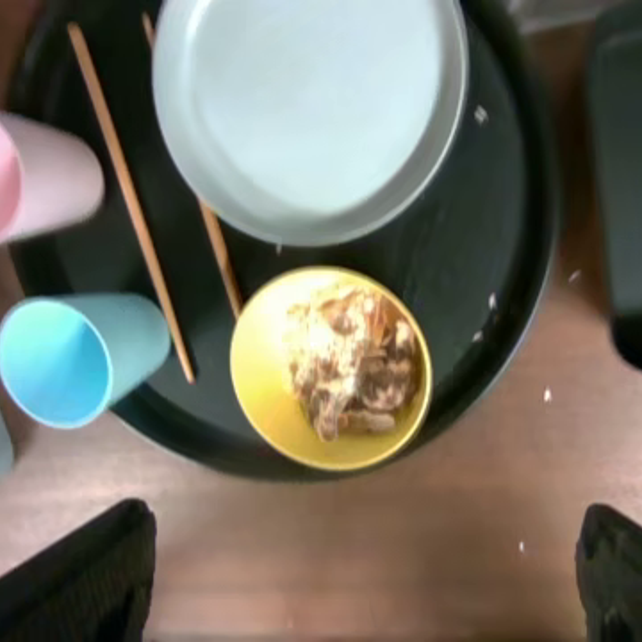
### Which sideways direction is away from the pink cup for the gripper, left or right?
right

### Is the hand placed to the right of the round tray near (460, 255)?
nope

